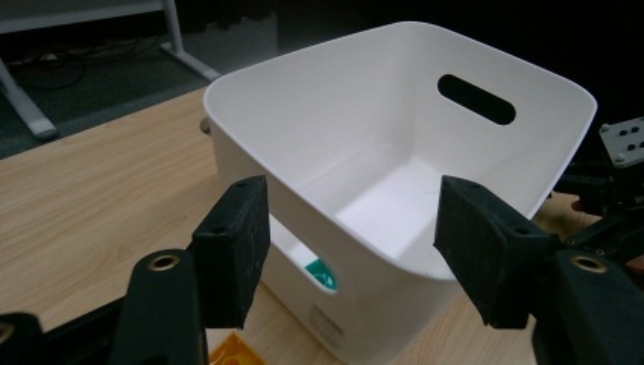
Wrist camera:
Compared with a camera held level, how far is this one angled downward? 45°
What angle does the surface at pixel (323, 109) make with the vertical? 3°
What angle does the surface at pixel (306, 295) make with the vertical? 3°
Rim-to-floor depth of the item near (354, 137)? 142 mm
